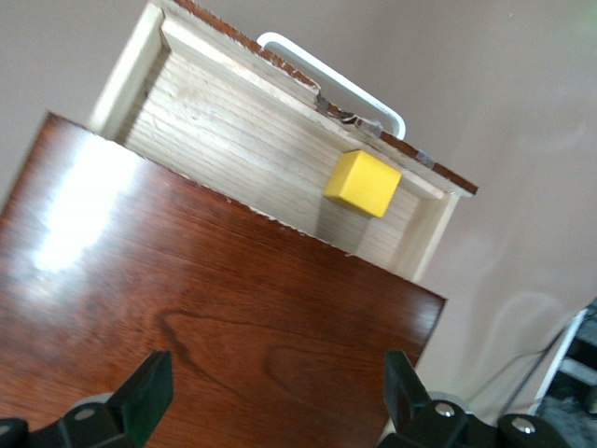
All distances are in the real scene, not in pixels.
From pixel (75,348) to pixel (51,244) it is 3 in.
Of the two, pixel (51,244) and pixel (570,167), the farther is pixel (570,167).
Of pixel (297,31) and pixel (530,298), the one in front from the camera's view is pixel (297,31).
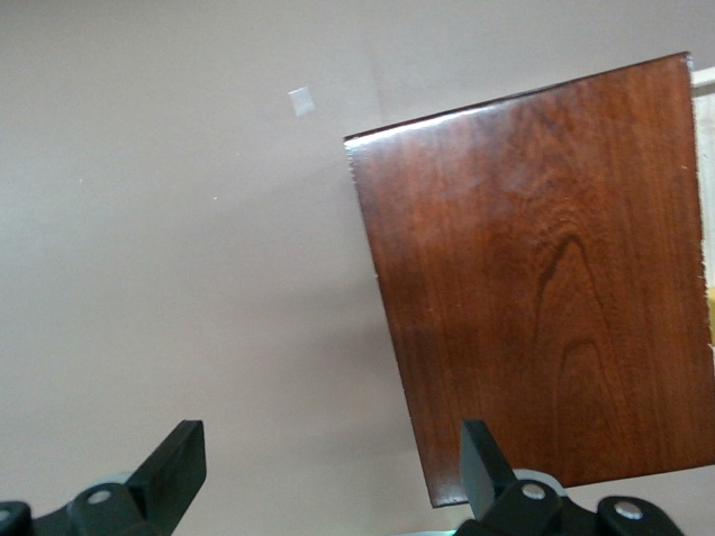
From pixel (207,441) to pixel (70,218) it is 15 in.
Of the two, pixel (577,210) and pixel (207,441), the farther is pixel (207,441).
Of pixel (181,447) and pixel (33,146), the one in front from the camera's view is pixel (181,447).
